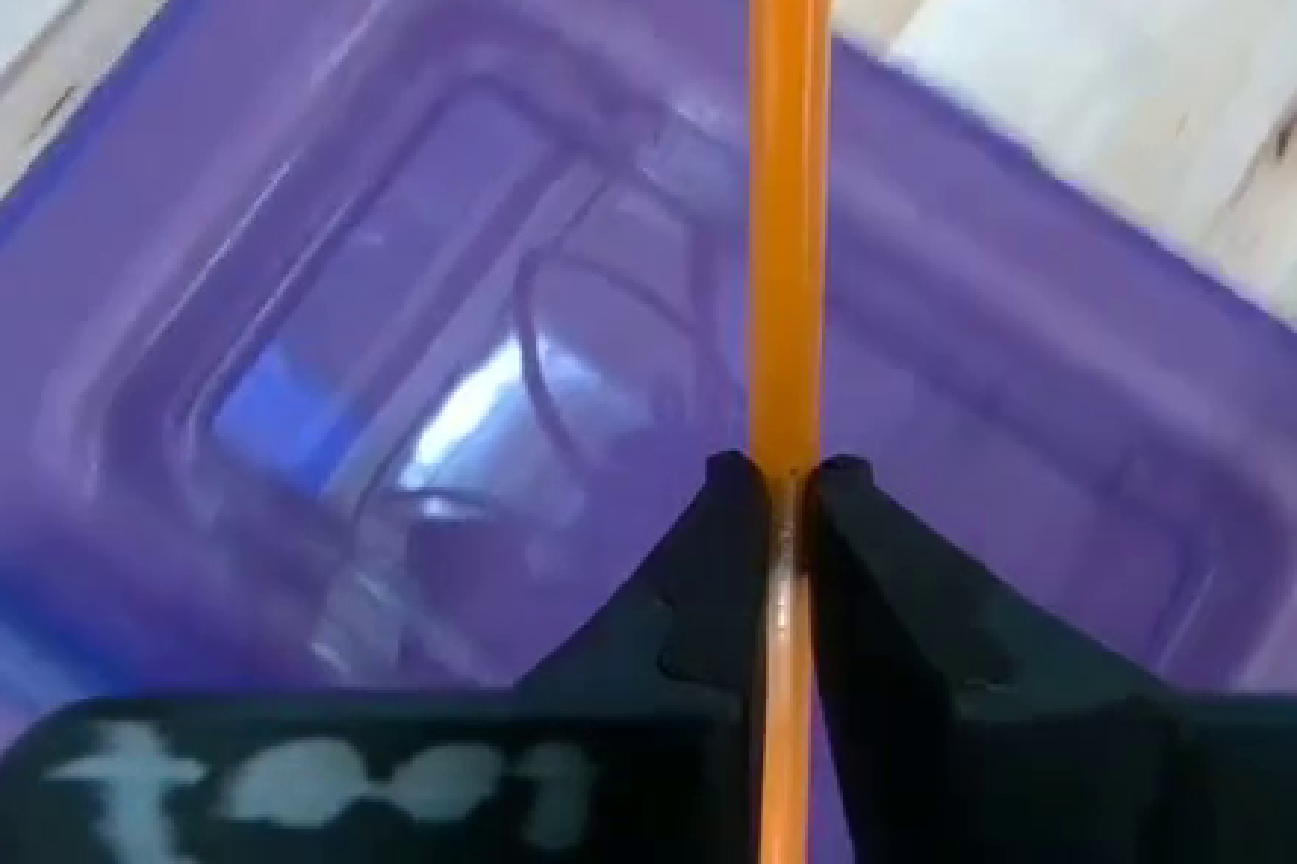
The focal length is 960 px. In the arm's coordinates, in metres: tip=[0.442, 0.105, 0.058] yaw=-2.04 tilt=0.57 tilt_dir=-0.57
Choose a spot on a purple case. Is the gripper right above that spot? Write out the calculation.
Purple case: at (299, 417)
Going straight down, the gripper lands at: (744, 524)
Gap right in the picture ~ -0.079 m
Gap up in the picture ~ 0.018 m
Picture right, in the arm's axes = (cos(yaw), sin(yaw)) = (cos(-2.04), sin(-2.04)) = (-0.452, -0.892)
Picture up, in the arm's axes = (-sin(yaw), cos(yaw)) = (0.892, -0.452)
Move = gap right * picture right + gap up * picture up = -0.079 * (-0.452, -0.892) + 0.018 * (0.892, -0.452) = (0.052, 0.062) m
Goal = tip + move = (0.442, 0.105) + (0.052, 0.062) = (0.494, 0.167) m
Distance to move = sqrt(0.052**2 + 0.062**2) = 0.081 m
Lined up (within 0.02 m)? 0.081 >= 0.02, so no
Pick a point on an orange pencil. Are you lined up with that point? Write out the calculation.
Orange pencil: at (797, 190)
Going straight down, the gripper lands at: (744, 524)
Gap right in the picture ~ -0.002 m
Gap up in the picture ~ 0.029 m
Picture right, in the arm's axes = (cos(yaw), sin(yaw)) = (cos(-2.04), sin(-2.04)) = (-0.452, -0.892)
Picture up, in the arm's axes = (-sin(yaw), cos(yaw)) = (0.892, -0.452)
Move = gap right * picture right + gap up * picture up = -0.002 * (-0.452, -0.892) + 0.029 * (0.892, -0.452) = (0.027, -0.011) m
Goal = tip + move = (0.442, 0.105) + (0.027, -0.011) = (0.469, 0.094) m
Distance to move = sqrt(0.027**2 + (-0.011)**2) = 0.029 m
Lined up (within 0.02 m)? 0.029 >= 0.02, so no
